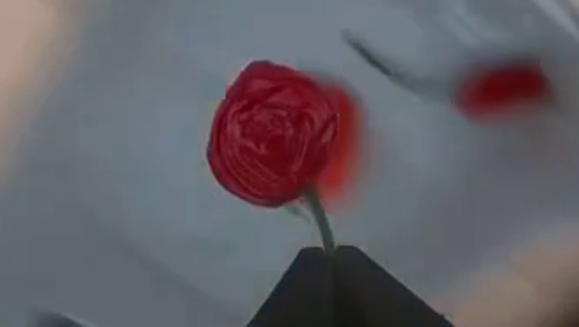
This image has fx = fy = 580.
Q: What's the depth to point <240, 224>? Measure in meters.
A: It's 0.254 meters away.
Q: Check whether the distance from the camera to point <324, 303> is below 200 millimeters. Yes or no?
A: Yes
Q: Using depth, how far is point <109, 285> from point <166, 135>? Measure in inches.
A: Around 3.5 inches.
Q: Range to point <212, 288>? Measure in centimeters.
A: I'd estimate 27.3 centimeters.
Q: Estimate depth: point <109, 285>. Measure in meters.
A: Estimated at 0.280 meters.
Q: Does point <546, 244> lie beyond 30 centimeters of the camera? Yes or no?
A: No
